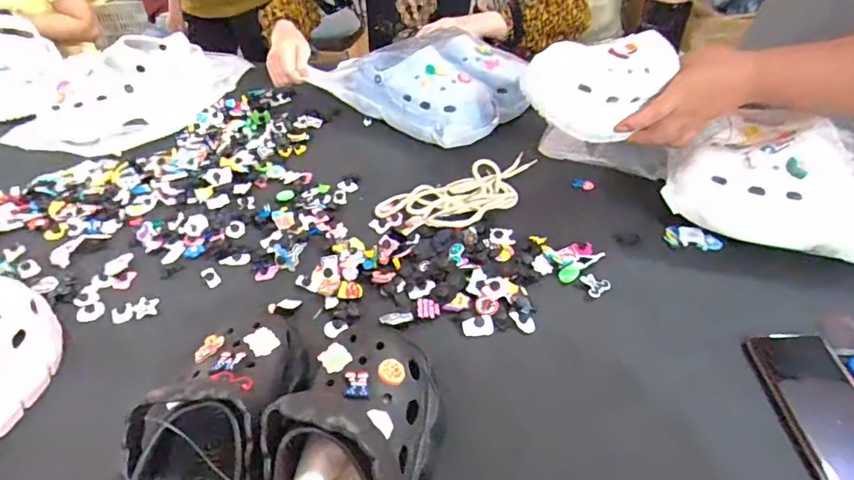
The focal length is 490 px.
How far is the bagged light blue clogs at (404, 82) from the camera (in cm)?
82.7
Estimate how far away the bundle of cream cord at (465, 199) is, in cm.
66.9
